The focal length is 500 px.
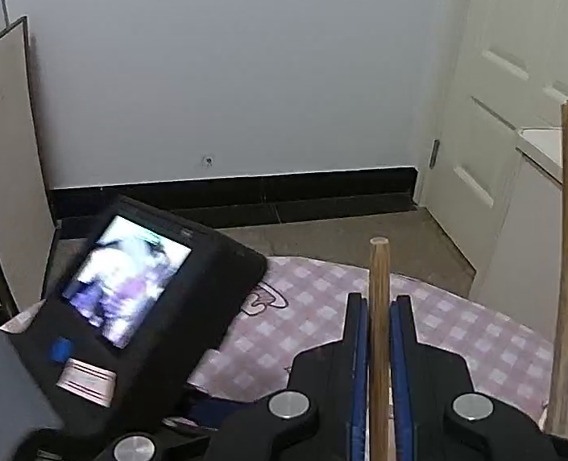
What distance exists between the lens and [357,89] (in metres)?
1.628

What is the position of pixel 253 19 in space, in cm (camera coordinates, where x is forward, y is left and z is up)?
(143.6, 11.1, 64.1)

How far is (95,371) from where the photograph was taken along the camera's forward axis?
5.92 inches

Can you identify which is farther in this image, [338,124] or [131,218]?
[338,124]

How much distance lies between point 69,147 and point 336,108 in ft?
3.036

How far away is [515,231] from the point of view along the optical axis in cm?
59.5

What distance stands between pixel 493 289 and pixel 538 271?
4.13 inches

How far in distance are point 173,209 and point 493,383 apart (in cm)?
152.8

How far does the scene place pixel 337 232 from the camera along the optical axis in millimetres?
1705

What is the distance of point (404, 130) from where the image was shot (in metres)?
1.751

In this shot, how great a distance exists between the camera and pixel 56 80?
4.665ft

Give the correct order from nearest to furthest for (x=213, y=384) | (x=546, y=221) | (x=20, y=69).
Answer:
(x=213, y=384) < (x=546, y=221) < (x=20, y=69)

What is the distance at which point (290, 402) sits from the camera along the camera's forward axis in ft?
0.270

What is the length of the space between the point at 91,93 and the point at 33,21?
1.012ft

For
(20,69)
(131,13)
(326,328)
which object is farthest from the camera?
(131,13)

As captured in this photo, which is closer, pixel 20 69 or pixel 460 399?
pixel 460 399

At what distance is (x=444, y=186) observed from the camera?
1687mm

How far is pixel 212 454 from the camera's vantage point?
2.81 inches

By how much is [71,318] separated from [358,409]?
0.428ft

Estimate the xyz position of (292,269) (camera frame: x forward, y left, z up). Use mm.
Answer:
(447, -8, -35)

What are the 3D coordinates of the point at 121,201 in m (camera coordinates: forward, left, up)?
(0.217, 0.074, 0.012)

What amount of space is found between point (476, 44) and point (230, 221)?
3.286 feet

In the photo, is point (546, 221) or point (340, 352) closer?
point (340, 352)
